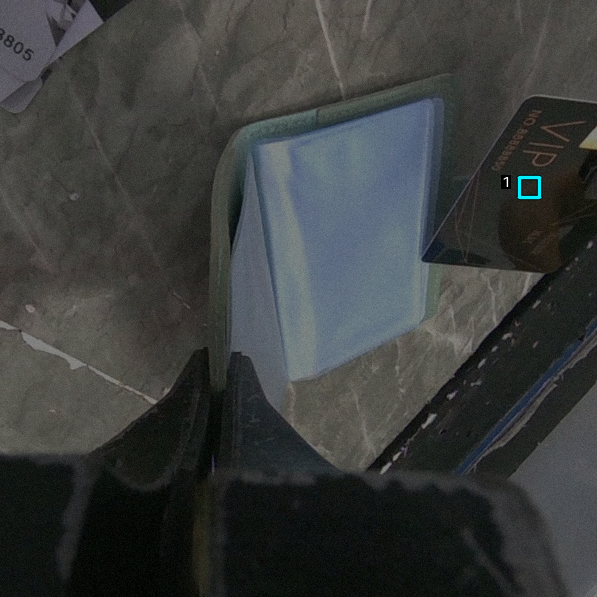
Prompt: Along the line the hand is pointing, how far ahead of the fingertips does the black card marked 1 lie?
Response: around 5.3 cm

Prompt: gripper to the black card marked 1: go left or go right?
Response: right

